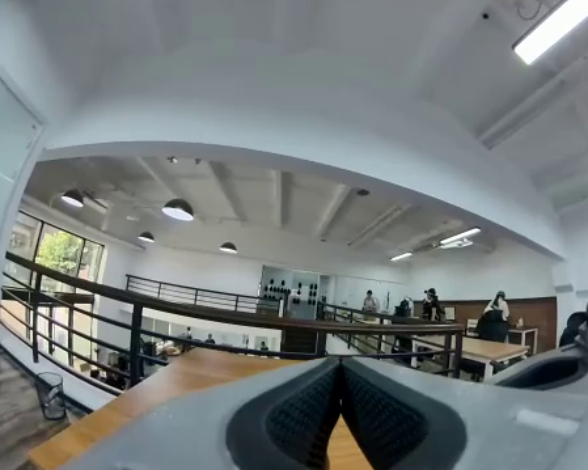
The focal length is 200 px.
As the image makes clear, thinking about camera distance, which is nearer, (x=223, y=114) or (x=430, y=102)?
(x=223, y=114)

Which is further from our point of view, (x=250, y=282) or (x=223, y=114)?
(x=250, y=282)

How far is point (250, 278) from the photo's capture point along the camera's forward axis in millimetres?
5976

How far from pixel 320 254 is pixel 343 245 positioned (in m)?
0.753

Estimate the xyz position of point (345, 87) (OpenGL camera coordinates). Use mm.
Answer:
(482, 1660, -1906)

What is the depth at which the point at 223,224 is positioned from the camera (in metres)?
5.902

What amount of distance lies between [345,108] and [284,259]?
14.820ft

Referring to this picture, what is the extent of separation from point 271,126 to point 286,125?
0.405 ft

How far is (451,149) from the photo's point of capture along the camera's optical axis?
1830 mm

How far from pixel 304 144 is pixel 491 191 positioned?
2.379 meters

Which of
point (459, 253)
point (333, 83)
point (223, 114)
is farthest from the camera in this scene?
point (459, 253)

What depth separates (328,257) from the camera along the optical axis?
5685mm

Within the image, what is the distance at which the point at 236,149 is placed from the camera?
1560 millimetres

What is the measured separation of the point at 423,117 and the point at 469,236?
11.254 ft

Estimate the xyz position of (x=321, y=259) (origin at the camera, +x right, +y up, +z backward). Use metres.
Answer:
(0.789, -0.721, -5.683)

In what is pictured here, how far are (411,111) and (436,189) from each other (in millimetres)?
1085

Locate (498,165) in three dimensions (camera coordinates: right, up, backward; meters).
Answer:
(2.882, 1.162, -1.890)

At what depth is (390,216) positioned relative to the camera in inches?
168.99

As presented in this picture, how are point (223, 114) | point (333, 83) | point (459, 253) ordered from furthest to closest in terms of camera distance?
point (459, 253) → point (333, 83) → point (223, 114)

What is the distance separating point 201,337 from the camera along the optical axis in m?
5.148

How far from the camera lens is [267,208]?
5.488 metres

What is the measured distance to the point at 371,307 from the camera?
4.891m

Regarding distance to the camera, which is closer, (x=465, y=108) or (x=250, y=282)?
(x=465, y=108)
